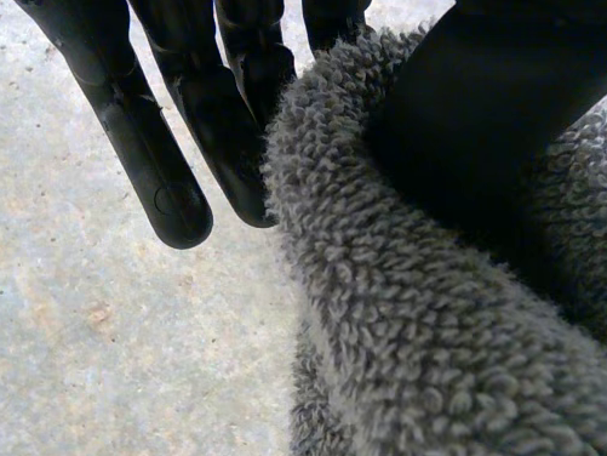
Operator: Is point 229,218 less than 300 mm away from where the picture was taken?
Robot: no
Operator: Quick one: depth of point 236,451? Answer in a sentence.
Robot: In this image, the depth of point 236,451 is roughly 607 mm.
Operator: what is distance of point 155,262 to the camera
Answer in a sentence.
Robot: Point 155,262 has a depth from the camera of 634 mm.
Operator: What distance separates point 109,398 from the camera? Answer in a sentence.
Robot: The camera depth at point 109,398 is 582 mm.
